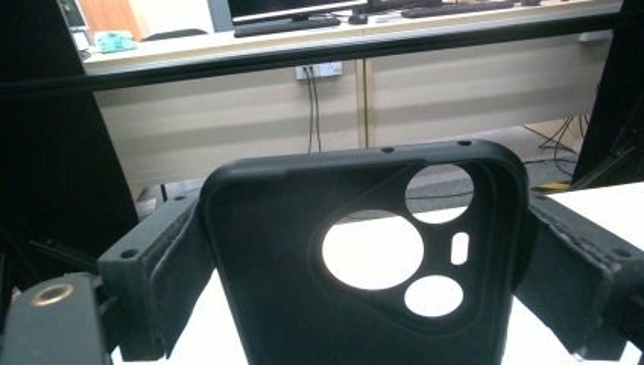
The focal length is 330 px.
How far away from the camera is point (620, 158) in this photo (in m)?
1.16

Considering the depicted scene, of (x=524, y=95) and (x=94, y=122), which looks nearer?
(x=94, y=122)

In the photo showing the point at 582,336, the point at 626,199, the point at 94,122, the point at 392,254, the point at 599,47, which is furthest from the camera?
the point at 599,47

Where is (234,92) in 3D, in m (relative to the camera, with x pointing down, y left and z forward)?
(-0.339, 0.331, 1.234)

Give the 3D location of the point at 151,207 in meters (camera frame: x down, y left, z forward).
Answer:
(0.132, 0.905, 1.730)

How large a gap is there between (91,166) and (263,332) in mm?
1082

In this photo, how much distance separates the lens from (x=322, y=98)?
4.255ft

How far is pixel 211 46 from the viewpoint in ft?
3.76

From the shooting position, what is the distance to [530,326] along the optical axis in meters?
0.22

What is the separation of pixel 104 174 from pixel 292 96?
26.92 inches

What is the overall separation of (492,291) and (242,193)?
7.1 cm

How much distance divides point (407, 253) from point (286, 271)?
0.24m

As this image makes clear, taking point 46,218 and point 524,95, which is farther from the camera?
point 524,95

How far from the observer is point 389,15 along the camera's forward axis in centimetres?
140.6

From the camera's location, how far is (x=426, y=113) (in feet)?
4.65

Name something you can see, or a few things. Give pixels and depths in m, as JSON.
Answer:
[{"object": "black phone case", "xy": [304, 251], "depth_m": 0.085}, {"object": "wall socket", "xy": [318, 72], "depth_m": 1.237}]

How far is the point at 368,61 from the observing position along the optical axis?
127.1cm

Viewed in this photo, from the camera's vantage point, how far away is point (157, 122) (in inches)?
48.99
